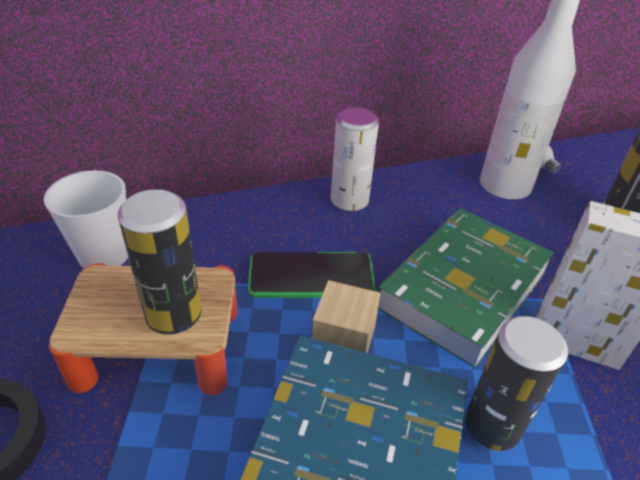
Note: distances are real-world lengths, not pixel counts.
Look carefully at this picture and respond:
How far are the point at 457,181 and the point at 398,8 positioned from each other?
11.03 inches

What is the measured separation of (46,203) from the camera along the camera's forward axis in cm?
59.8

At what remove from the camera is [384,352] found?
58.2 centimetres

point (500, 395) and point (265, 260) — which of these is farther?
point (265, 260)

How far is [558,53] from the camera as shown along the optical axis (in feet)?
2.175

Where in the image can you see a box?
[598,287]

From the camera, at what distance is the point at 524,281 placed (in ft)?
2.032

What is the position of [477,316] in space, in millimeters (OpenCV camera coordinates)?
(165, 80, 578)

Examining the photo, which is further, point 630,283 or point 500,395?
point 630,283

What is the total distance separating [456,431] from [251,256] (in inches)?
12.74

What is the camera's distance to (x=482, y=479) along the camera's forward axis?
485 millimetres

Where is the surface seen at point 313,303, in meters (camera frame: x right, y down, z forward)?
(-0.007, 0.072, 0.629)

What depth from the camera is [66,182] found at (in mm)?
636

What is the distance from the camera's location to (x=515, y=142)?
29.09 inches

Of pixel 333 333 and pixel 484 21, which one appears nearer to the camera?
pixel 333 333

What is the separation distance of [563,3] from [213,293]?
51.4 centimetres

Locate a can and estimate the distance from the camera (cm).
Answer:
(161, 260), 44.5 cm

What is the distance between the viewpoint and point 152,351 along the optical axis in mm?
498

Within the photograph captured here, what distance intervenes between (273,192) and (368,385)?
37.6 centimetres
